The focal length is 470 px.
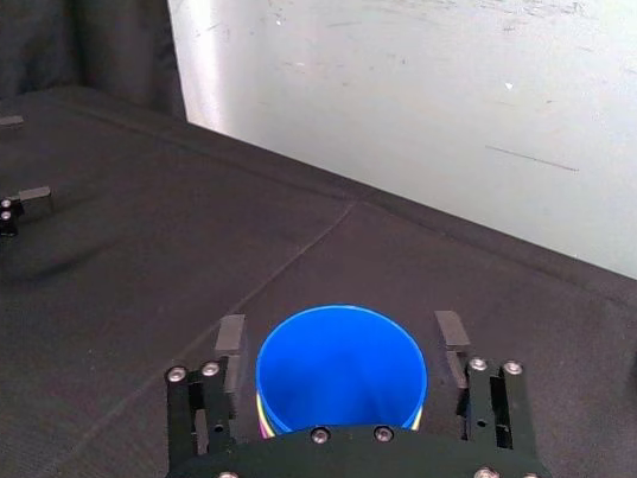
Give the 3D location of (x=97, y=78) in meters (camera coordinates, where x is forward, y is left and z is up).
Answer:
(0.788, 0.380, 0.276)

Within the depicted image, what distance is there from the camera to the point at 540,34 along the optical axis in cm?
55.3

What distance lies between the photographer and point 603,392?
287 millimetres

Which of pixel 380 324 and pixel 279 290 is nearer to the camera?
pixel 380 324

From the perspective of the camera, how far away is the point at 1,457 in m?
0.25

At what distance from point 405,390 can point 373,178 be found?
2.165ft

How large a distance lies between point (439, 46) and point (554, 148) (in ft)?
0.67

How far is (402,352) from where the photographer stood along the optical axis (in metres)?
0.19

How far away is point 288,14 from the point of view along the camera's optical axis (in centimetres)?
76.6

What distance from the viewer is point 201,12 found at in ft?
2.93

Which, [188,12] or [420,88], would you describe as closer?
[420,88]

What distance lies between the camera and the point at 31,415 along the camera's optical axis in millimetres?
272

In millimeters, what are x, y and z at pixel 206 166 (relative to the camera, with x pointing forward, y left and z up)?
(520, 125, 81)

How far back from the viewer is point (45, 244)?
1.332ft

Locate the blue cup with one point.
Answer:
(339, 371)

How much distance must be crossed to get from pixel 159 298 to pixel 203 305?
0.117 ft

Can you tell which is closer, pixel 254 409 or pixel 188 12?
pixel 254 409

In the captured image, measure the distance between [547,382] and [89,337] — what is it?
0.995ft
